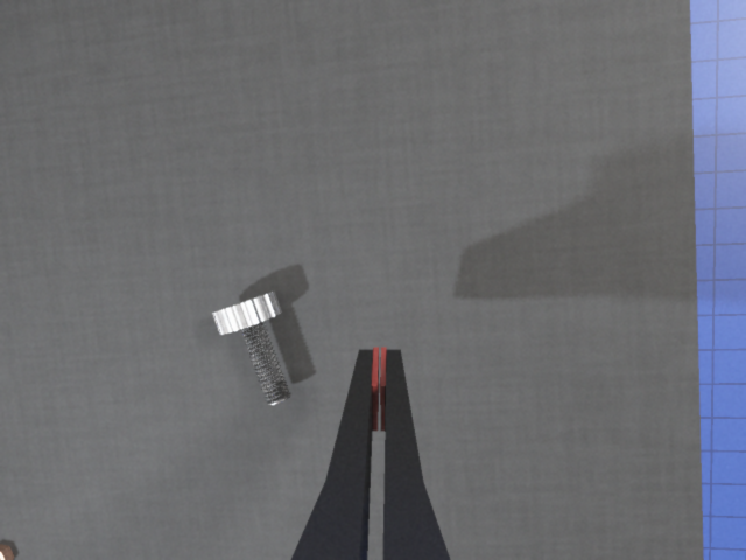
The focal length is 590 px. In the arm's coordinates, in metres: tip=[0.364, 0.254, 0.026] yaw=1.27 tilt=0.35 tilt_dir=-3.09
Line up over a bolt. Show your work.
Bolt: at (258, 341)
Where the gripper would land: (398, 336)
Gap right in the picture ~ -0.050 m
Gap up in the picture ~ -0.001 m
Picture right, in the arm's axes = (cos(yaw), sin(yaw)) = (cos(1.27), sin(1.27)) = (0.296, 0.955)
Picture up, in the arm's axes = (-sin(yaw), cos(yaw)) = (-0.955, 0.296)
Move = gap right * picture right + gap up * picture up = -0.050 * (0.296, 0.955) + (-0.001) * (-0.955, 0.296) = (-0.014, -0.048) m
Target = tip + move = (0.364, 0.254) + (-0.014, -0.048) = (0.350, 0.206) m
Distance to move = sqrt((-0.014)**2 + (-0.048)**2) = 0.050 m
Lined up before moving (within 0.02 m)? 0.050 >= 0.02, so no
